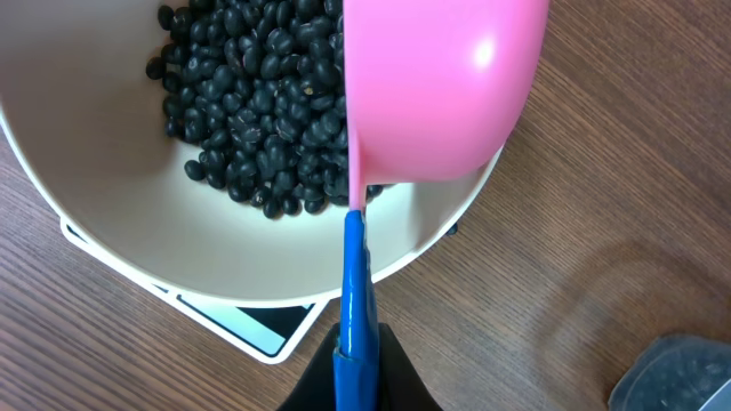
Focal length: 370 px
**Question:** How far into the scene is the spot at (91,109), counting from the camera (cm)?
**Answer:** I'd say 14.4 cm.

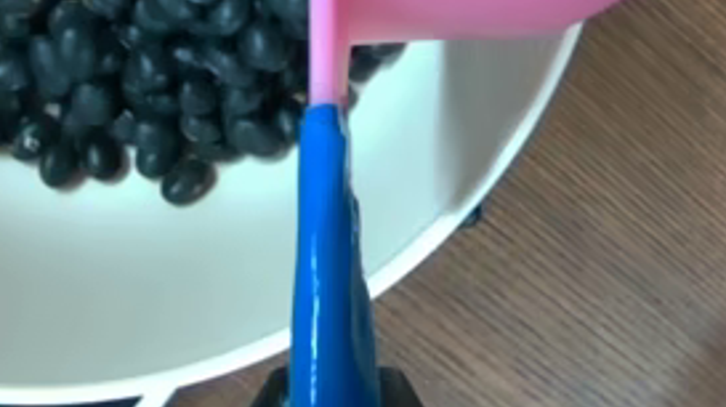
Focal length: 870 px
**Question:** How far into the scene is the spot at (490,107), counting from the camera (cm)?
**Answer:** I'd say 13.9 cm.

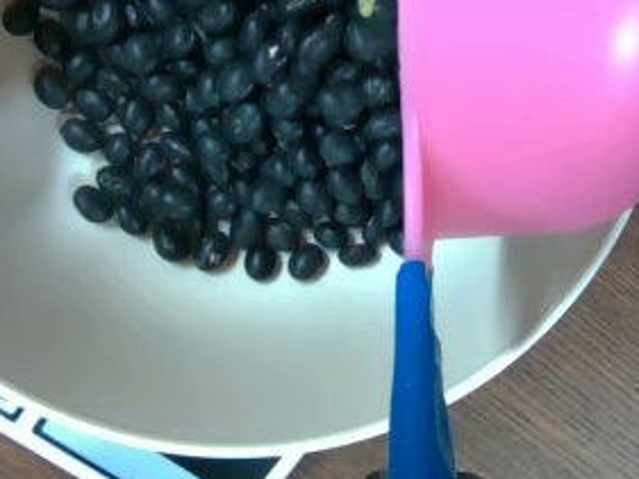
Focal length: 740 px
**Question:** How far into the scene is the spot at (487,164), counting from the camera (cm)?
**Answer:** I'd say 10.4 cm.

